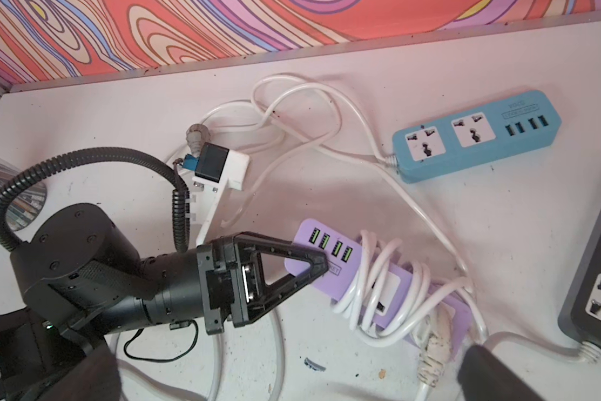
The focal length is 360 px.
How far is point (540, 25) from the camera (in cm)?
46.9
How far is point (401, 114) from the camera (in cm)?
46.3
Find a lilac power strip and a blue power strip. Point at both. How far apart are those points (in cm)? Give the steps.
Lilac power strip: at (321, 236), depth: about 33.4 cm
Blue power strip: at (511, 126), depth: about 38.0 cm
Offset across the image: about 22.7 cm
Depth offset = 38.0 - 33.4 = 4.6 cm
Distance = sqrt(offset across the image^2 + depth offset^2) = sqrt(22.7^2 + 4.6^2) = 23.2 cm
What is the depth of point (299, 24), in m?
0.563
